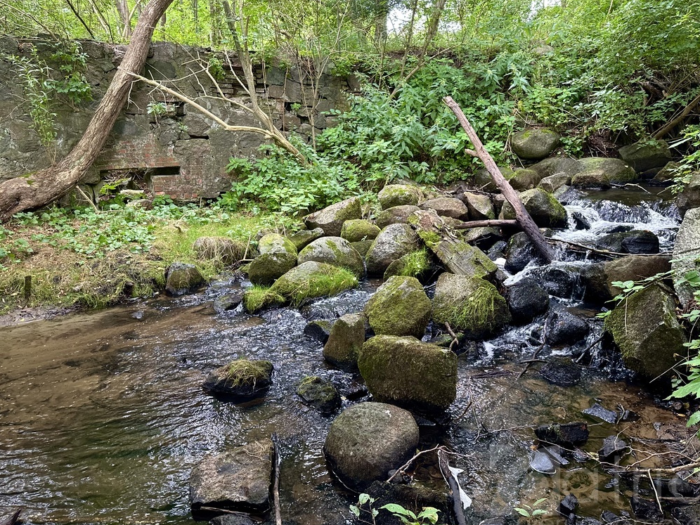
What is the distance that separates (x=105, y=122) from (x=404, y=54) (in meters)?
6.57

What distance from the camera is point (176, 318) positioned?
5270mm

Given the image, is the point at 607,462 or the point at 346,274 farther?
the point at 346,274

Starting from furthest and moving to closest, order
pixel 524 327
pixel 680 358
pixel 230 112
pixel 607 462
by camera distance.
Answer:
pixel 230 112 → pixel 524 327 → pixel 680 358 → pixel 607 462

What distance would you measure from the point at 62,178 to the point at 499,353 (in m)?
7.46

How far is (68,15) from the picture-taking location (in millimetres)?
8391

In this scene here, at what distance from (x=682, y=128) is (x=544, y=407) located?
725 centimetres

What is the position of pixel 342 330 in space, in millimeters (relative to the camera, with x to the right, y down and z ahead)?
(-68, 630, 4030)

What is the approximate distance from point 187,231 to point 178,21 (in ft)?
24.8

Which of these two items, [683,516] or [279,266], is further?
[279,266]

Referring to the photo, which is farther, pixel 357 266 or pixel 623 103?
pixel 623 103

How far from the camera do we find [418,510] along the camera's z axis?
2.31m

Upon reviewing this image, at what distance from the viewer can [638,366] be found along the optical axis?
11.4ft

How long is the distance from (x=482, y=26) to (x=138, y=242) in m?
8.88

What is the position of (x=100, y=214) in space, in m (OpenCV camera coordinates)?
(-4.27, -0.83, 7.44)

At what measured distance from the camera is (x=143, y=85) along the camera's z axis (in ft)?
27.3

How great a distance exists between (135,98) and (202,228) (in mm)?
3068

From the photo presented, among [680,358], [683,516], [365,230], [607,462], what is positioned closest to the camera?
[683,516]

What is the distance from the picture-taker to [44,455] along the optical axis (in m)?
2.97

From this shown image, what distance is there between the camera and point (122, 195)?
815 cm

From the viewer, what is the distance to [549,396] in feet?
11.6

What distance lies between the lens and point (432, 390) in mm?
3228

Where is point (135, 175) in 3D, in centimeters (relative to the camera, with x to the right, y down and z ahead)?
(-418, -170, 848)
